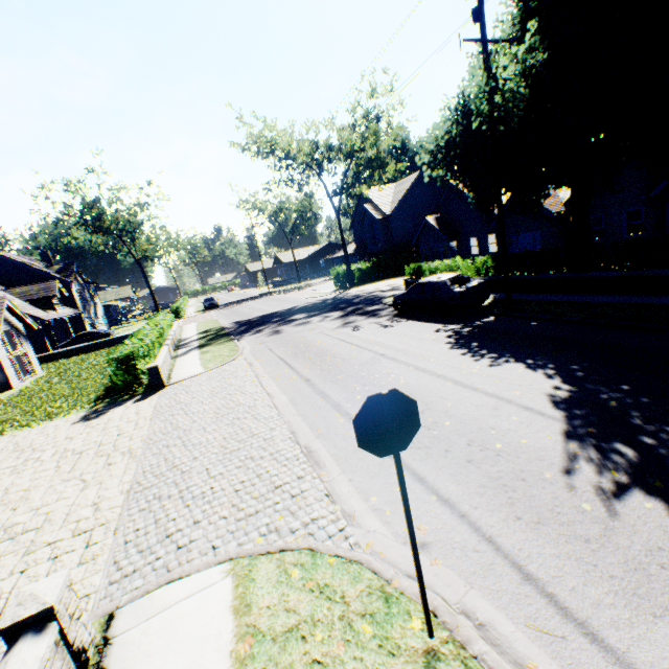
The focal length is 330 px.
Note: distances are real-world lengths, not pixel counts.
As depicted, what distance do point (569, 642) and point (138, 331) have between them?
19.5 metres

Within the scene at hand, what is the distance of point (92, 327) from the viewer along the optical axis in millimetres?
40312

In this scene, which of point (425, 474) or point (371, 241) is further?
point (371, 241)

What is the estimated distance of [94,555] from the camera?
16.1 feet

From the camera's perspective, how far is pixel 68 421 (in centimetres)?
1138

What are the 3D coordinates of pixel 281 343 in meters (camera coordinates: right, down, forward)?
(-2.54, 0.43, 16.12)

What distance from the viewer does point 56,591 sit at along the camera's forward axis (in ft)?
10.4

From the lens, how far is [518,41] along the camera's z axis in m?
12.6

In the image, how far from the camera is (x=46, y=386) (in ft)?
59.3

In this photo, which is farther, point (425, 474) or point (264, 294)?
point (264, 294)

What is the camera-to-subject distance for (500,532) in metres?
3.87

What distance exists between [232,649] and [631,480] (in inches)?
195

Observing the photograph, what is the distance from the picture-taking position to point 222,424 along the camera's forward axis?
826cm

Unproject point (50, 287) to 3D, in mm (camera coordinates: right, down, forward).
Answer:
(-27283, -4472, 32156)

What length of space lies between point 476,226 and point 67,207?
169ft

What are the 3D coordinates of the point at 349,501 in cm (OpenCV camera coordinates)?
(22, 242, 486)

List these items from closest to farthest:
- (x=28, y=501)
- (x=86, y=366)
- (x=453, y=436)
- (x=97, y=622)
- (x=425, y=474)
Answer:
(x=97, y=622)
(x=425, y=474)
(x=453, y=436)
(x=28, y=501)
(x=86, y=366)

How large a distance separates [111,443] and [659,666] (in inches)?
410

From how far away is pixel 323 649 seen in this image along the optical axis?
301 centimetres

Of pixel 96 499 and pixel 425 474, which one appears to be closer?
pixel 425 474

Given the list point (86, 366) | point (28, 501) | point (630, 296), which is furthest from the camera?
point (86, 366)

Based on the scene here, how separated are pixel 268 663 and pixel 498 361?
7.75m

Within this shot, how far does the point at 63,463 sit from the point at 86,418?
352cm
